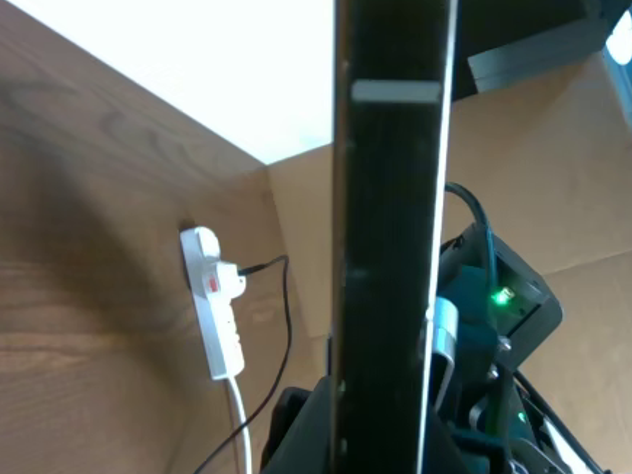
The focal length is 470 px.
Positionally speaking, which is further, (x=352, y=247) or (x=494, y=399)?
(x=494, y=399)

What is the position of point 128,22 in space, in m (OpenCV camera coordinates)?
(-0.210, -0.243, 0.559)

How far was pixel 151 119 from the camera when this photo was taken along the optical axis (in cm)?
68.9

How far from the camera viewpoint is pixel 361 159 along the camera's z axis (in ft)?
0.165

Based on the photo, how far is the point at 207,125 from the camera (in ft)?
2.820

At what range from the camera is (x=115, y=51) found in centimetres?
60.6

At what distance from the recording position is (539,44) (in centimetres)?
92.0

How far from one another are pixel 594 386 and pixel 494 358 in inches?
34.61

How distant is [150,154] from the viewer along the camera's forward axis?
0.658m

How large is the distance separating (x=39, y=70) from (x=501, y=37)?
817 millimetres

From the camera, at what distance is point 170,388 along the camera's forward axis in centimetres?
55.6

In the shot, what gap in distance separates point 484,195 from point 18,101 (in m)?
0.782

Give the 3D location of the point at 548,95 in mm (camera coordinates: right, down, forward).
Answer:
(472, -288, 907)

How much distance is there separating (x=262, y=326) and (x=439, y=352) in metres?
0.719

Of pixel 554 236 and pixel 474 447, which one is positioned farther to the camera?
pixel 554 236

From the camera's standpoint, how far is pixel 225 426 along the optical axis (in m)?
0.641

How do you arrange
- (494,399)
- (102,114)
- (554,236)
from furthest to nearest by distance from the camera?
(554,236) → (102,114) → (494,399)

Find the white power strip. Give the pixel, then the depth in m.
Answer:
[212,316], 0.650 m
